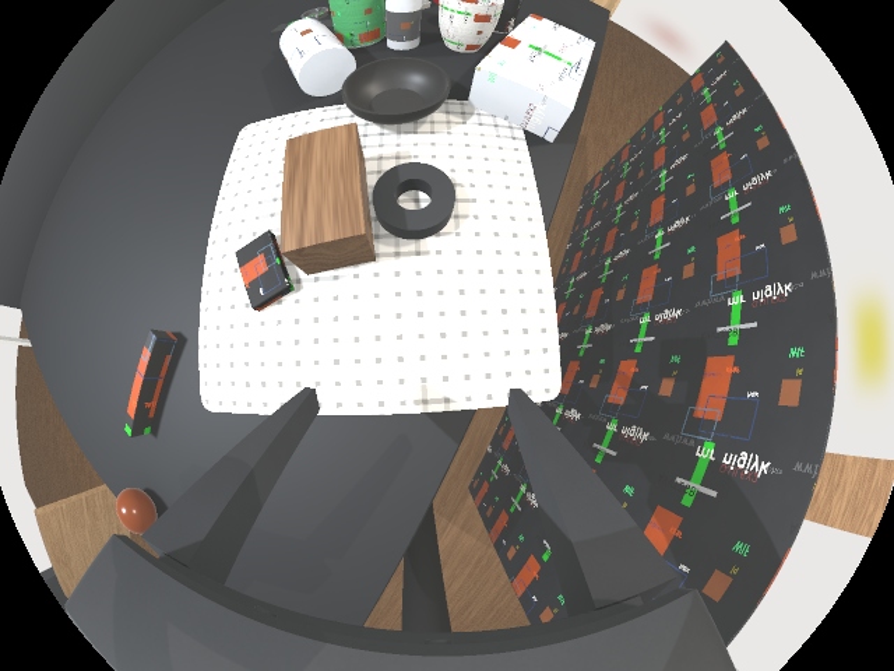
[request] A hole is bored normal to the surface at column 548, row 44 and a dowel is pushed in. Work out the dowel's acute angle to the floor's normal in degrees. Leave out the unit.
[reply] 0
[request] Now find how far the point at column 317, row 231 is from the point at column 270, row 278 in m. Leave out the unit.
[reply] 0.072
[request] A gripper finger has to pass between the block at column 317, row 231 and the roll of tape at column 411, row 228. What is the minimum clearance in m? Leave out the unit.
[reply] 0.004
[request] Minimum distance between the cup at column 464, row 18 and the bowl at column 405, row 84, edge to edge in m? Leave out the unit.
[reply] 0.093
